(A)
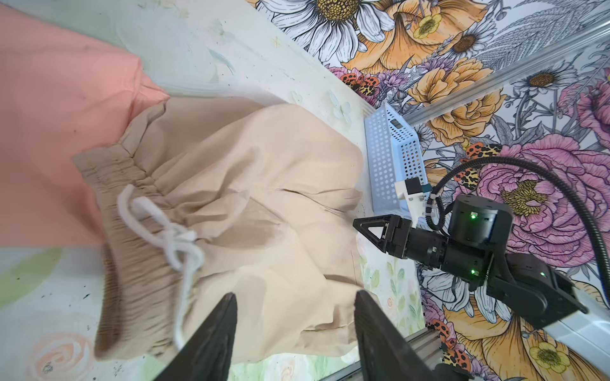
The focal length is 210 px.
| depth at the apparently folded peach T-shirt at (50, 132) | 8.2 in. |
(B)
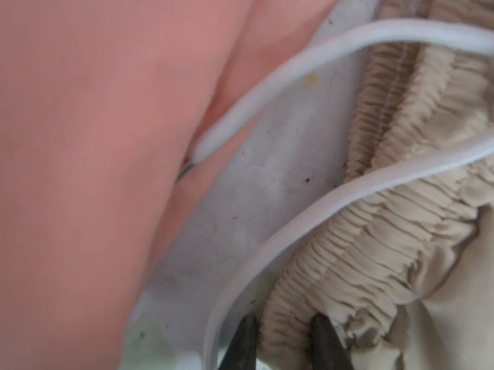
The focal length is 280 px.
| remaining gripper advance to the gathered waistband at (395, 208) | 0.3 in. |
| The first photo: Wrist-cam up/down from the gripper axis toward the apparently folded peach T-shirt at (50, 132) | Up. |
